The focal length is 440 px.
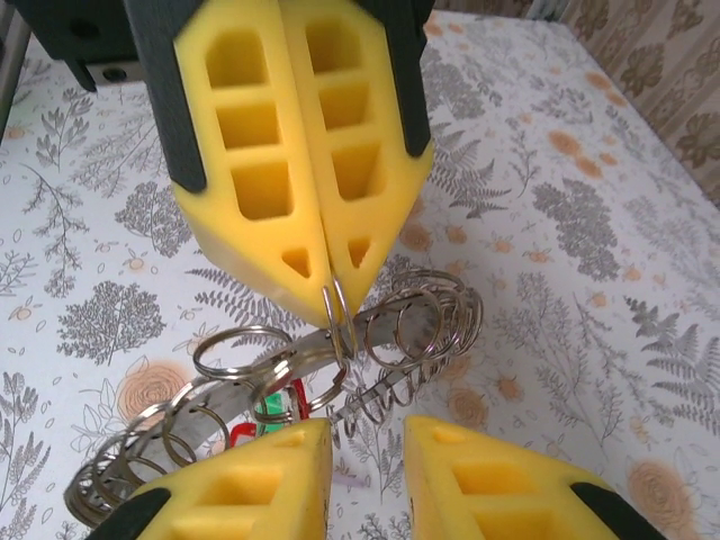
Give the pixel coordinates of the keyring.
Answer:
(388, 321)

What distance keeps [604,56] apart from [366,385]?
66.1 centimetres

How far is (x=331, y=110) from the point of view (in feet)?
0.286

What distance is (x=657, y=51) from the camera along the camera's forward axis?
589 millimetres

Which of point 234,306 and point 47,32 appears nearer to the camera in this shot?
point 47,32

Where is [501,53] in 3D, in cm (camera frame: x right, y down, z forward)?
(18.8, -29.5, 59.5)

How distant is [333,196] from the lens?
85 millimetres

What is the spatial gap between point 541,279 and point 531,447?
0.147 metres

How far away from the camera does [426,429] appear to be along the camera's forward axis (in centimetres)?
8.2

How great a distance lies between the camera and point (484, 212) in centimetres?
41.5

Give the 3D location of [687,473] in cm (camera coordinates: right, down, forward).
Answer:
(23.3, 14.6, 31.1)

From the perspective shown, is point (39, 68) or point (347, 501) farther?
point (39, 68)

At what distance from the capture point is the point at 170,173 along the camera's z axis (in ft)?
0.252

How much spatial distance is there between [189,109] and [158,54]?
0.010 metres

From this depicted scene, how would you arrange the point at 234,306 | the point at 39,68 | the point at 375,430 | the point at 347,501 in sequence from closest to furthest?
the point at 347,501 → the point at 375,430 → the point at 234,306 → the point at 39,68

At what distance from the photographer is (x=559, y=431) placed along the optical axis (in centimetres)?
30.8

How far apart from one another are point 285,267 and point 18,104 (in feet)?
1.395

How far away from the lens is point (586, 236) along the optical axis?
0.426 metres
